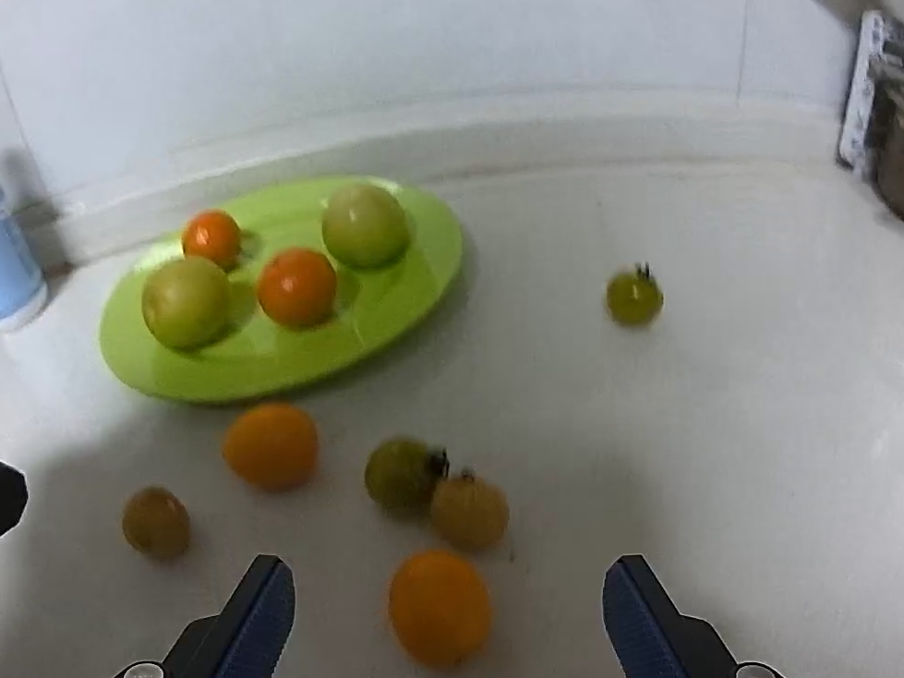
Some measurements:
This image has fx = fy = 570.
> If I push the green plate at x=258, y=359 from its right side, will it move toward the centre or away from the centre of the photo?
away from the centre
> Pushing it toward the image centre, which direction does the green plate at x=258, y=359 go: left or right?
right
